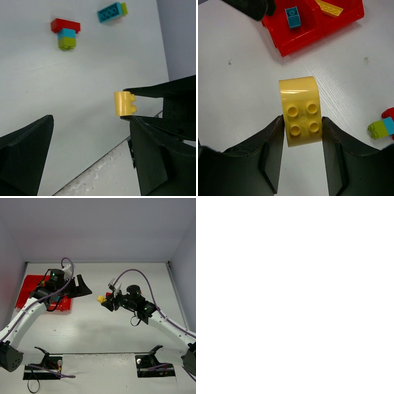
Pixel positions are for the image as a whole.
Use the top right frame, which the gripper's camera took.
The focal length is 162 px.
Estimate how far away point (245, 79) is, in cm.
40.7
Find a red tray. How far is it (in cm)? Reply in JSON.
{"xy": [296, 43], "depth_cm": 38.9}
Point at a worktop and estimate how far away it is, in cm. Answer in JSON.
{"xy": [226, 90], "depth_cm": 40.2}
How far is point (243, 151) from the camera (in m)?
0.071
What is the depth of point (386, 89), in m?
0.362
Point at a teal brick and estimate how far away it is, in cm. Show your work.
Position in the image: (292, 17)
Opposite edges: (290, 7), (295, 28)
Span in the image = √((295 − 290)² + (28 − 7)²) = 22 px
Physical span ≈ 5.5 cm
Distance = focal length × physical span / span in the image = 162 × 5.5 / 22 = 40.5 cm
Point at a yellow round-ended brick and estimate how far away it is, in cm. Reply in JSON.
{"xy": [299, 102], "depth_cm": 13.1}
